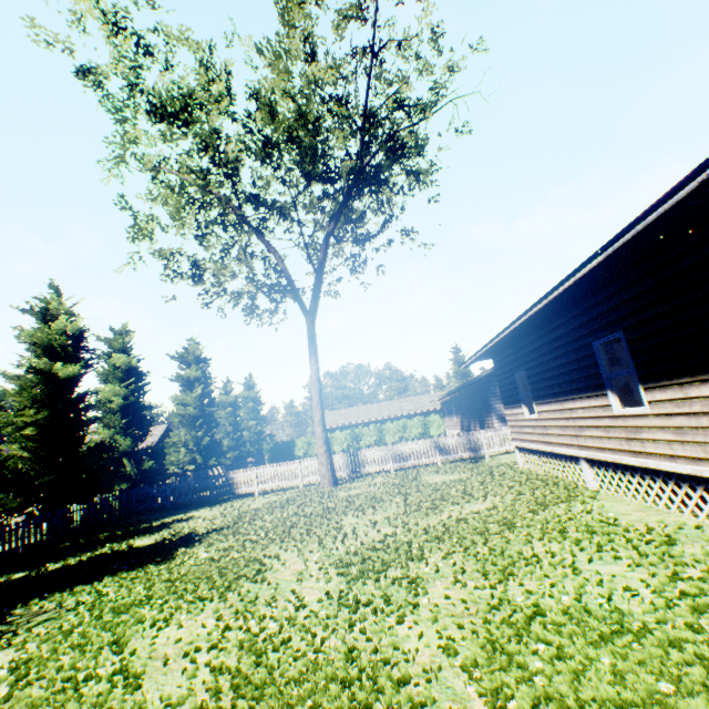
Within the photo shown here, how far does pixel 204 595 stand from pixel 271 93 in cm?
1596

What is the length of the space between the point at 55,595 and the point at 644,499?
502 inches

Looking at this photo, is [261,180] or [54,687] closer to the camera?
[54,687]

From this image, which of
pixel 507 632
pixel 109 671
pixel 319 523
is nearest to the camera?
pixel 507 632

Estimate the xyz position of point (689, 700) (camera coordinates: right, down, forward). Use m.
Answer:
(2.55, 2.63, 2.69)

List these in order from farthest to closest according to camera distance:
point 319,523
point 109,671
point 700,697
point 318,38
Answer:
1. point 318,38
2. point 319,523
3. point 109,671
4. point 700,697

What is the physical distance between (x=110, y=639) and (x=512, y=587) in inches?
232

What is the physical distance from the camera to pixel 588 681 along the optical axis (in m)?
3.00

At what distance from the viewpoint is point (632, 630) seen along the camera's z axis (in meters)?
3.55

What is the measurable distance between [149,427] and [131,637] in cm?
2211

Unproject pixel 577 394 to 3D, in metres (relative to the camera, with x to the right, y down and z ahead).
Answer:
(5.54, 1.00, 8.80)

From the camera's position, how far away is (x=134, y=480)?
74.7 feet

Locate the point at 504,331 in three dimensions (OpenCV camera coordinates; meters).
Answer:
(4.02, -0.61, 9.50)

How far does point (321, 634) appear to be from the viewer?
180 inches

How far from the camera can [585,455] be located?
8.74 metres

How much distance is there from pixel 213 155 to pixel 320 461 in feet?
47.4

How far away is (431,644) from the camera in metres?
3.99

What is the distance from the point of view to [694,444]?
18.6 feet

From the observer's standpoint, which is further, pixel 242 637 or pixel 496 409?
pixel 496 409

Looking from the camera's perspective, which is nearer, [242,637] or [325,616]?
[242,637]

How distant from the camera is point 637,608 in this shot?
3.96m

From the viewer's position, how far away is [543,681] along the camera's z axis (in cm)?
313

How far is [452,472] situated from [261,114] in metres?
17.8
